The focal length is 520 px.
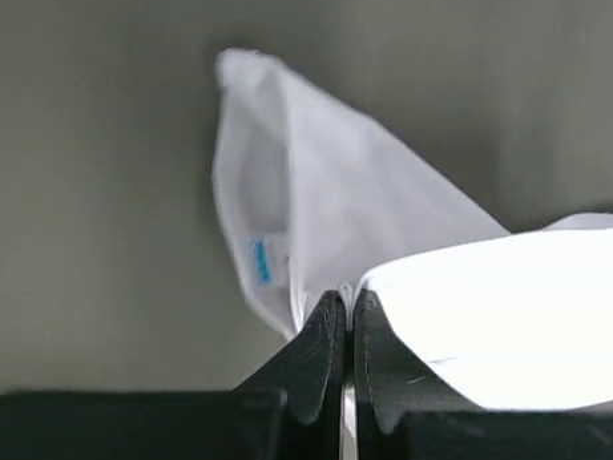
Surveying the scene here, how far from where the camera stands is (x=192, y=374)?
0.277 m

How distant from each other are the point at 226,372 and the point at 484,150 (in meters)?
0.176

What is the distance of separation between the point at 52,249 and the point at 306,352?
7.48 inches

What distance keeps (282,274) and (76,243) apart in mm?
96

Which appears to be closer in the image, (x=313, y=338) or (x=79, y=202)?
(x=313, y=338)

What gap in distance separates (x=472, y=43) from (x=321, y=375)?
0.649ft

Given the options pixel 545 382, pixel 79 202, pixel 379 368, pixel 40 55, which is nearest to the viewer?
pixel 379 368

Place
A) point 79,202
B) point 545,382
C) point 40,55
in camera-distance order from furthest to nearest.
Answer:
point 545,382, point 79,202, point 40,55

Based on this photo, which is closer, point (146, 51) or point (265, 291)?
point (146, 51)

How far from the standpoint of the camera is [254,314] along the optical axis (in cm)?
26.9

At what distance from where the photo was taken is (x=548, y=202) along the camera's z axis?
26.4 centimetres

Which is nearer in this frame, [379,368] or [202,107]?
[379,368]

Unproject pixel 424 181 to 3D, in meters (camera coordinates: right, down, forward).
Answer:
(0.057, -0.023, 0.247)

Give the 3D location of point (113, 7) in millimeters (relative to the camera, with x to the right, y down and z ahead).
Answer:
(-77, -89, 215)

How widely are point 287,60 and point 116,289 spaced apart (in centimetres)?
13.5

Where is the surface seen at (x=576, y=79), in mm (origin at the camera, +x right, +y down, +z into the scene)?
(132, -74, 243)

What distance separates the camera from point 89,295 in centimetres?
25.6

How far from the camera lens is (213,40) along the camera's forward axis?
22.2cm

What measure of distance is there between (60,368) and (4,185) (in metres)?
0.095

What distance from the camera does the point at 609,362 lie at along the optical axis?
290 mm

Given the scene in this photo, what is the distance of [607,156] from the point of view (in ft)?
0.849

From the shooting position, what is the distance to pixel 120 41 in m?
0.219

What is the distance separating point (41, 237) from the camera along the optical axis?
244mm
